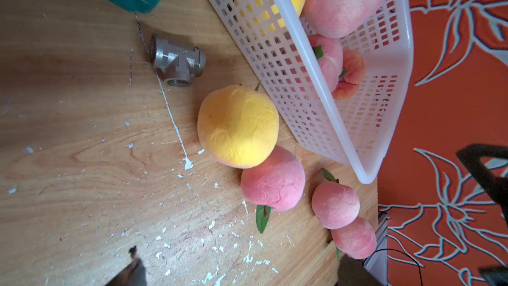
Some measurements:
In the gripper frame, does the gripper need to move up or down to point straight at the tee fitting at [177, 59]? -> up
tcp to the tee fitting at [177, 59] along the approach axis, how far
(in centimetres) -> about 12.9 cm
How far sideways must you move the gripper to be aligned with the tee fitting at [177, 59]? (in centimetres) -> 5.2 cm left
